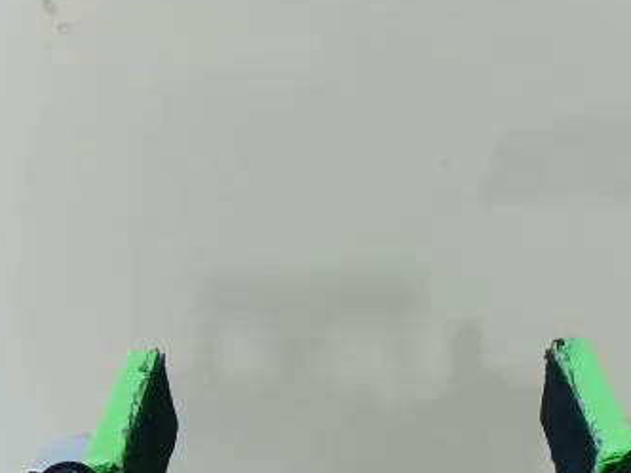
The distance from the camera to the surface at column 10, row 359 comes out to 26.9 cm.
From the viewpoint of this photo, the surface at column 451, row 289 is 25.1 cm away.
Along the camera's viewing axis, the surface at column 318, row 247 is 25.8 cm out.
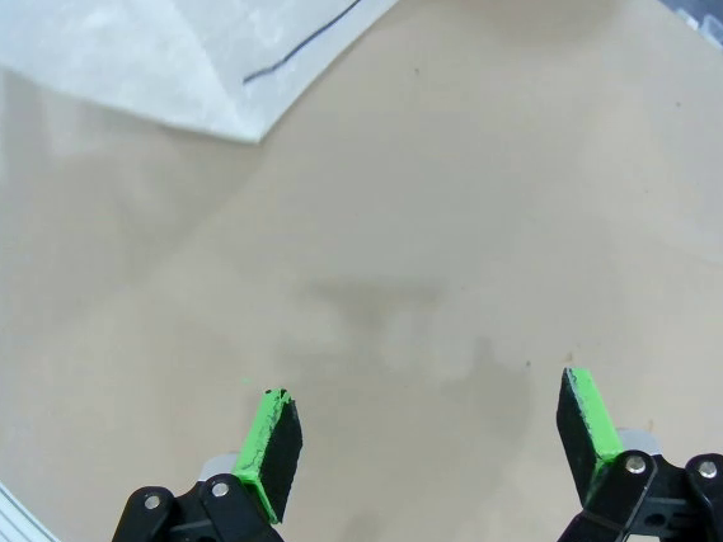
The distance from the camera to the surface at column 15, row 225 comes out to 24.2 cm.
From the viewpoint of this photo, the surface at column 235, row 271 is 24.6 cm away.
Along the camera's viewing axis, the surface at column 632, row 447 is 9.1 cm out.
